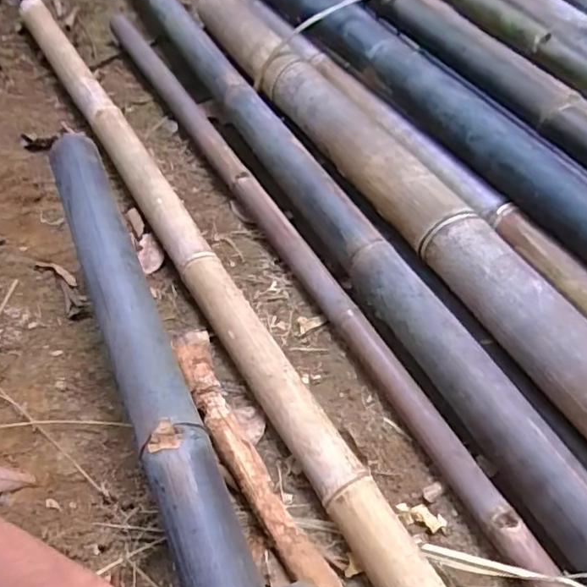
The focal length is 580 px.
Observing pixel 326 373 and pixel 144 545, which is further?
pixel 326 373

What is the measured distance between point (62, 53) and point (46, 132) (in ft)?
0.690

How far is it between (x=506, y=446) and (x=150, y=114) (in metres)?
1.009

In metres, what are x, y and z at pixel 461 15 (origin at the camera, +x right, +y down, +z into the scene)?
(0.330, -0.554, 1.301)

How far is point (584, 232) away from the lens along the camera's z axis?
866 mm

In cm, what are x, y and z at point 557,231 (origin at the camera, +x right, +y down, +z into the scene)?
(37.1, -8.3, 89.7)

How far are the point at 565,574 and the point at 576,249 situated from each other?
1.482ft

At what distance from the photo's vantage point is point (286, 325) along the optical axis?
35.71 inches

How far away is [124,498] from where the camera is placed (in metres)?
0.659

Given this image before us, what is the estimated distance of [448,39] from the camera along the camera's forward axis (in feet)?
4.089

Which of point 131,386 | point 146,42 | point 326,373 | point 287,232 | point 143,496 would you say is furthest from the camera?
point 146,42

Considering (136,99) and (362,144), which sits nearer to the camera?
(362,144)

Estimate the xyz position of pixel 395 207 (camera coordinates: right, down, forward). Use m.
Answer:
(0.152, -0.128, 0.944)

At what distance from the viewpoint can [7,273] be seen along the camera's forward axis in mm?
871

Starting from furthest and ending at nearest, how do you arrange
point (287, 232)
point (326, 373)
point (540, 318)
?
1. point (287, 232)
2. point (326, 373)
3. point (540, 318)

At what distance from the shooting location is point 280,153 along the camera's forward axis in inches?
41.91

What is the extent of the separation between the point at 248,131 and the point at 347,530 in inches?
30.41

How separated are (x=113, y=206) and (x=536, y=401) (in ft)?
1.978

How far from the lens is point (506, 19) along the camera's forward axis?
1.293 m

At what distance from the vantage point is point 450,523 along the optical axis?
719 millimetres

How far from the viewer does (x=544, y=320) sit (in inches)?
29.34

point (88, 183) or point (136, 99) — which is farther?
point (136, 99)

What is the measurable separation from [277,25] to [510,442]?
1059mm
